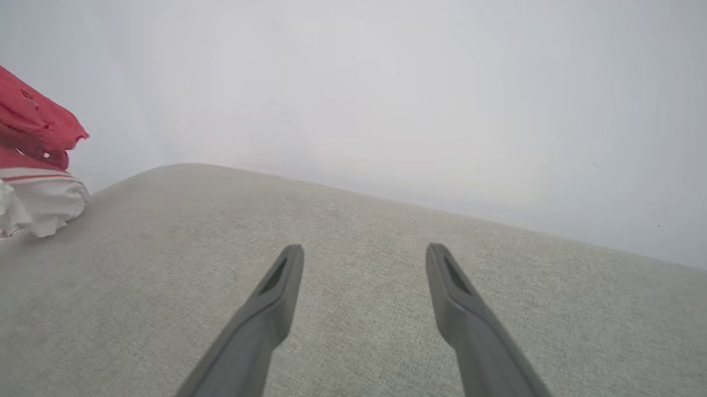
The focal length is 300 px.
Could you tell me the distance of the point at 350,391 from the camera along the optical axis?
0.604ft

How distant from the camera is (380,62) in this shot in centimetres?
45.1

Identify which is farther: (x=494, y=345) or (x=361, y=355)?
(x=361, y=355)

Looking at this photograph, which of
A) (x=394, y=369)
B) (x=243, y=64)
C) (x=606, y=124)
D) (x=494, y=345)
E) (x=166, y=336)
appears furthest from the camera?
(x=243, y=64)

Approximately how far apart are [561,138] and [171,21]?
28.63 inches

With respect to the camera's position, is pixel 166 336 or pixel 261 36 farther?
pixel 261 36

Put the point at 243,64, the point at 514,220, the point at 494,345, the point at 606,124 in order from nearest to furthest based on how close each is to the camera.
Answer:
the point at 494,345 → the point at 606,124 → the point at 514,220 → the point at 243,64

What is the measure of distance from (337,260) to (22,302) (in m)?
0.30

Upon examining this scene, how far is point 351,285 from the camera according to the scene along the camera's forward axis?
25.7 cm

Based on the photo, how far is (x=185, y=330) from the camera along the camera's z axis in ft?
0.76

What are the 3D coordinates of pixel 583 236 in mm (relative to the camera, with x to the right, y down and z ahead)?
(340, 56, 438)

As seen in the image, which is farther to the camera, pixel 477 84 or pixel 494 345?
pixel 477 84

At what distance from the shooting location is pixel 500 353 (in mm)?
65

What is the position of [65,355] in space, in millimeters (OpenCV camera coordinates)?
(-222, 121, 223)

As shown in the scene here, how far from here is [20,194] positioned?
1.086 ft

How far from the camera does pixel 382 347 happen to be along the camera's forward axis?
0.678ft

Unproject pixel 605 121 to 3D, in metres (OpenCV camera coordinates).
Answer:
(0.308, -0.094, 0.359)

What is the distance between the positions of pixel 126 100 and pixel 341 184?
691 mm

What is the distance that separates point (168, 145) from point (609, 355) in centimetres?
97.7

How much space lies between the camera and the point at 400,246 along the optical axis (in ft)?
0.98

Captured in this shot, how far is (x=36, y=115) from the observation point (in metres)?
0.34

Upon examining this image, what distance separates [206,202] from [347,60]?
29.7 centimetres

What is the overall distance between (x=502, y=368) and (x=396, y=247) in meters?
0.24
